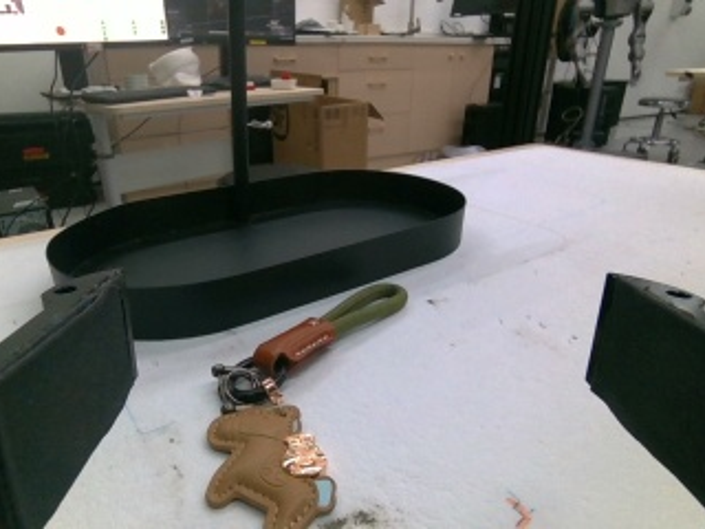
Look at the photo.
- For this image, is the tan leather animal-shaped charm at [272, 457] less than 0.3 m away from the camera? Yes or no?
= Yes.
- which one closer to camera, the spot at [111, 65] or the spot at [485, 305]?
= spot at [485, 305]
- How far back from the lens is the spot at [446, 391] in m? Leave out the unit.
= 0.208
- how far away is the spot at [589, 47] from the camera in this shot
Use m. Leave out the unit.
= 3.079
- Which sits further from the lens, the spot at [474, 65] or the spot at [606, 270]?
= spot at [474, 65]
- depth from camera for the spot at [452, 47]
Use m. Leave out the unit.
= 2.781
